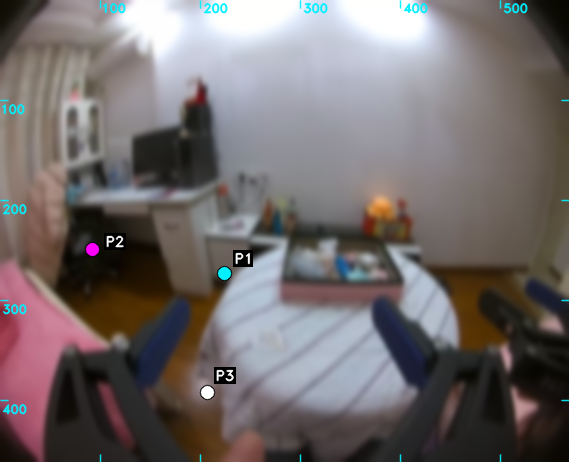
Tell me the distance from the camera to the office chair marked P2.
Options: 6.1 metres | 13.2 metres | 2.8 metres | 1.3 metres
1.3 metres
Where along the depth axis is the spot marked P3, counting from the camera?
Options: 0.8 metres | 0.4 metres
0.8 metres
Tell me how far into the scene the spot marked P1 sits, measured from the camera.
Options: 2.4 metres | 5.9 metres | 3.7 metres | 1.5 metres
1.5 metres
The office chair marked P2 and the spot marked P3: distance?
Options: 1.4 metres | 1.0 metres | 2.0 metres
1.4 metres
